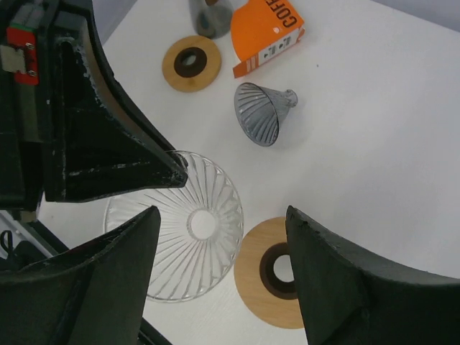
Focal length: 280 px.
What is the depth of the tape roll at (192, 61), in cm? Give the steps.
Actual size ≈ 12.0 cm
Edge pixels: (162, 63), (221, 63)
Size in pixels = 221 − 162 = 59 px
Distance from the camera = focal length × actual size / size in pixels = 280 × 12.0 / 59 = 56.9 cm
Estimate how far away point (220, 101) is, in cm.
53.1
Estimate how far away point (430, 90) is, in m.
0.459
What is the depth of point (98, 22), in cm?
64.6
